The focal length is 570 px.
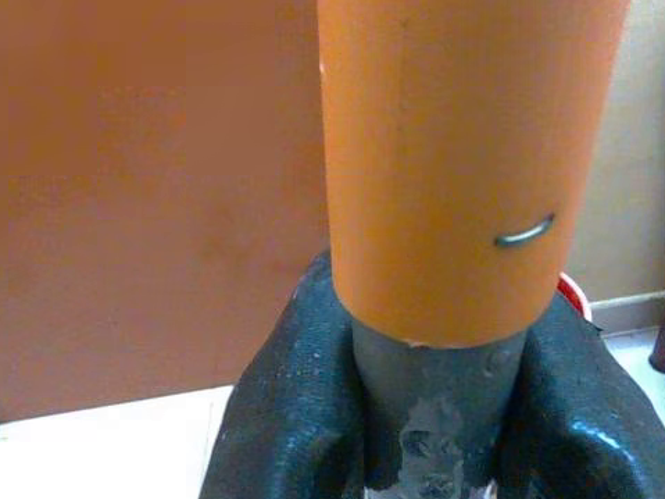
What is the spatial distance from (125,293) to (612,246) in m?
0.825

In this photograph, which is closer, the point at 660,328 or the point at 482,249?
the point at 482,249

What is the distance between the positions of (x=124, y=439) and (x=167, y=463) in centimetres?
10.7

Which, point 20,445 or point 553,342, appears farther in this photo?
point 20,445

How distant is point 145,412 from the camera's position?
1.043 meters

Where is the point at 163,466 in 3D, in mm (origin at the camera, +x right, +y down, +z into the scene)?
(-276, 356, 947)

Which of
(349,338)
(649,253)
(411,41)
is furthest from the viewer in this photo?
(649,253)

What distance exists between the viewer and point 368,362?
65 millimetres

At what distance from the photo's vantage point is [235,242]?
898 millimetres

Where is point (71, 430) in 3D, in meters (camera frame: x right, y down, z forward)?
(-0.466, 0.324, 1.043)

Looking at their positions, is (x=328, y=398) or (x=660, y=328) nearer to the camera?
(x=328, y=398)

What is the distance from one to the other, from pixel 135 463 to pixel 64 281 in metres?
0.324

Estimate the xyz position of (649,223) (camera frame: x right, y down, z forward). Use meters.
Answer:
(0.543, -0.045, 0.928)

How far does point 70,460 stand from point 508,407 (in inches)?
42.83

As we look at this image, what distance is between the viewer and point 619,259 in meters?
0.972

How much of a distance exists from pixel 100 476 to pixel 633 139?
3.320 feet

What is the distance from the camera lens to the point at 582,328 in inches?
2.70

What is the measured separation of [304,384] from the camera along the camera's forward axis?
63 mm

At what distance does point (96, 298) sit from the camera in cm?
92.8

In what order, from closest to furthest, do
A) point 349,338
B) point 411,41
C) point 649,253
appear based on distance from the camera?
1. point 411,41
2. point 349,338
3. point 649,253

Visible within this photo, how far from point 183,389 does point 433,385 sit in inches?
42.73

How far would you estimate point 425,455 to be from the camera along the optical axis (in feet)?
0.225

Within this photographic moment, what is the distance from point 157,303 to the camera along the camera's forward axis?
0.948m
